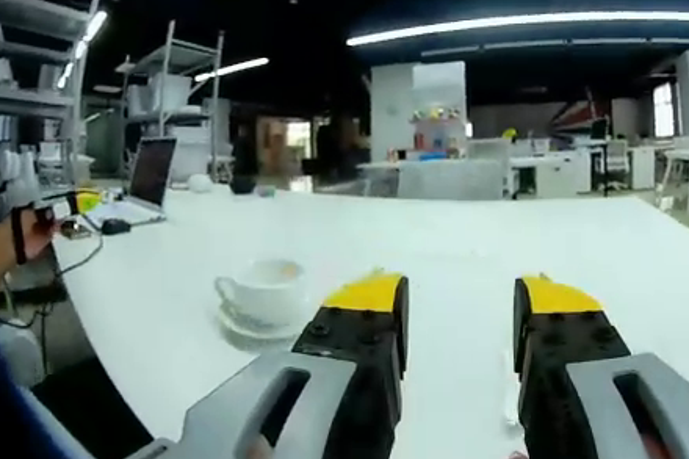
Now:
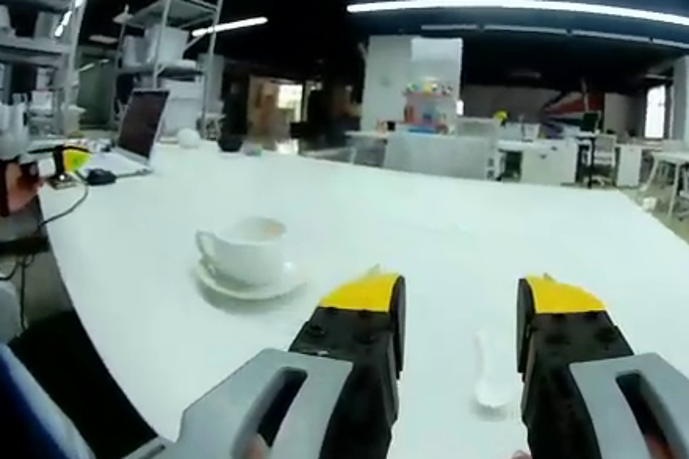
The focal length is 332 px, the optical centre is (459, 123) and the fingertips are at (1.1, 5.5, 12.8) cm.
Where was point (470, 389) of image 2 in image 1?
[497, 409]
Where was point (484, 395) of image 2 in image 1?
[510, 415]
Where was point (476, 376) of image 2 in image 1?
[502, 397]
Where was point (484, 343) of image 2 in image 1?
[507, 363]
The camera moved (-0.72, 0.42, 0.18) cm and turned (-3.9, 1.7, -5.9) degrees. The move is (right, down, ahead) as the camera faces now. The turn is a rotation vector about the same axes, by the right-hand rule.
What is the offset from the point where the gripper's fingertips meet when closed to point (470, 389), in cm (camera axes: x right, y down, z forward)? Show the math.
Same point in image 1: (497, 409)
Lens distortion: too large to triangulate
Depth ≈ 20.6 cm
Right of the camera ≈ 0.9 cm
Down from the camera ≈ 21.7 cm
From the fingertips = (right, down, depth) − fingertips = (0.9, 21.7, 20.6) − (1.1, 5.5, 12.8) = (-0.2, 16.2, 7.8) cm
Would the fingertips close on that exact spot? no
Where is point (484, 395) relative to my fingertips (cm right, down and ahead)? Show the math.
Same point in image 1: (510, 415)
Lens distortion: too large to triangulate
Depth ≈ 19.8 cm
Right of the camera ≈ 2.0 cm
Down from the camera ≈ 21.8 cm
From the fingertips = (right, down, depth) − fingertips = (2.0, 21.8, 19.8) − (1.1, 5.5, 12.8) = (0.9, 16.3, 7.0) cm
Would the fingertips close on that exact spot? no
